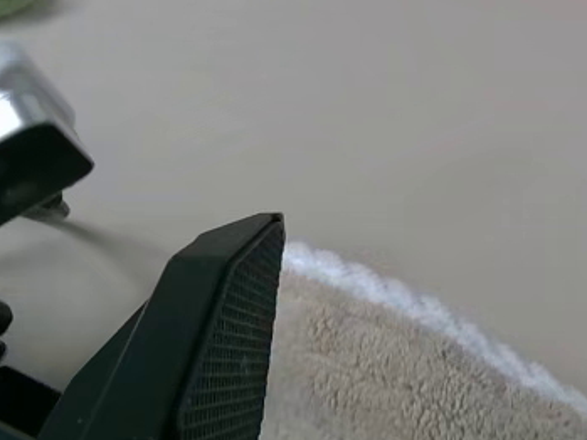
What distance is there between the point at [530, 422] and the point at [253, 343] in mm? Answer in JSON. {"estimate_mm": 105}
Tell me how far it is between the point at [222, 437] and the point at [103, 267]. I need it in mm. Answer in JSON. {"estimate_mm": 194}
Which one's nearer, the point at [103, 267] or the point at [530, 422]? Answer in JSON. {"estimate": "point at [530, 422]"}
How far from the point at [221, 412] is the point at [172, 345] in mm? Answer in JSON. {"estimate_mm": 10}
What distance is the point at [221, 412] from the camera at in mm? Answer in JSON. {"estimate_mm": 73}
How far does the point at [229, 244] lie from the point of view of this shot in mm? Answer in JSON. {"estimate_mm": 85}
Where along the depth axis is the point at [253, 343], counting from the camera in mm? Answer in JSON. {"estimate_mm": 86}
